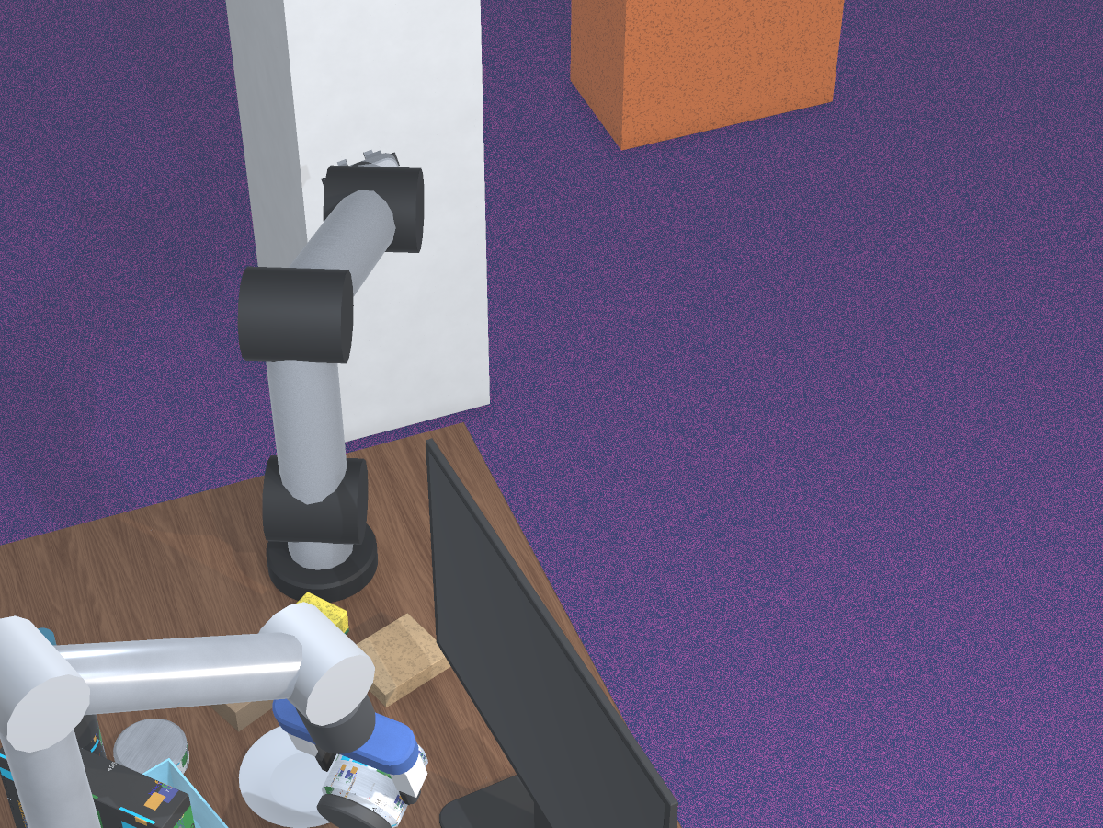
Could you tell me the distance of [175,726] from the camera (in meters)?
2.358

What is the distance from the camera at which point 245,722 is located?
2.397 m

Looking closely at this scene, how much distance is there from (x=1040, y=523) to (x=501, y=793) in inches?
62.62

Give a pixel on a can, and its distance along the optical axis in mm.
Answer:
(152, 745), 2337 mm

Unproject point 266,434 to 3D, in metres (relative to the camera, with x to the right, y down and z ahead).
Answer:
(-0.534, 0.039, 3.749)

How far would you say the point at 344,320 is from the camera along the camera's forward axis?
7.511 feet

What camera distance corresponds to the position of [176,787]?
2.298 metres

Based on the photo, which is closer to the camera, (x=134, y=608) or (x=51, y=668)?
(x=51, y=668)

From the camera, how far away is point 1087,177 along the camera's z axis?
435.8 centimetres

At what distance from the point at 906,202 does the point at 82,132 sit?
5.987ft

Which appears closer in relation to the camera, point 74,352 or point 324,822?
point 324,822

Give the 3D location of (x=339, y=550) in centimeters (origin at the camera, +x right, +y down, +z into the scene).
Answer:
(-26.8, 17.3, 253.5)

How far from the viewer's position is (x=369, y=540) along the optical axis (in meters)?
2.581

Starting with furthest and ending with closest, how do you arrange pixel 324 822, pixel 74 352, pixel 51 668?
pixel 74 352, pixel 324 822, pixel 51 668

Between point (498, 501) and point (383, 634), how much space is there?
0.958 ft

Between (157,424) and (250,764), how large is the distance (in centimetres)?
153.1

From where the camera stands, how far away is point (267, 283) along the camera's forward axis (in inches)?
89.55

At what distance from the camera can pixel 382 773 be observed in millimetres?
1953
